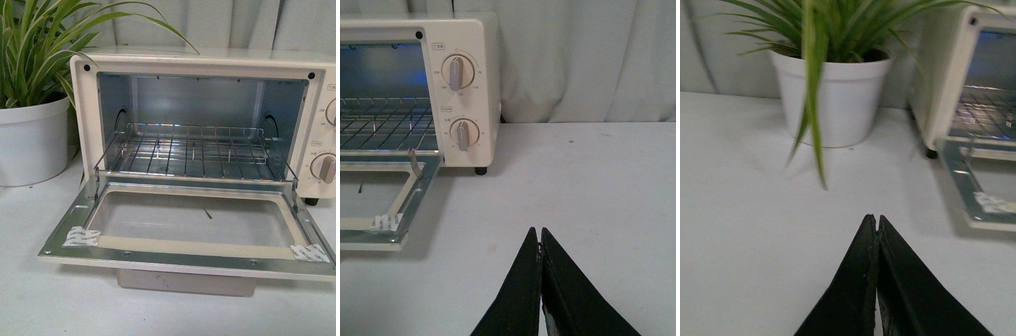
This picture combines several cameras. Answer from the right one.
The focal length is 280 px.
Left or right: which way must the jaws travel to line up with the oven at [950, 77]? right
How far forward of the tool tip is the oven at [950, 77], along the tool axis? 265 millimetres
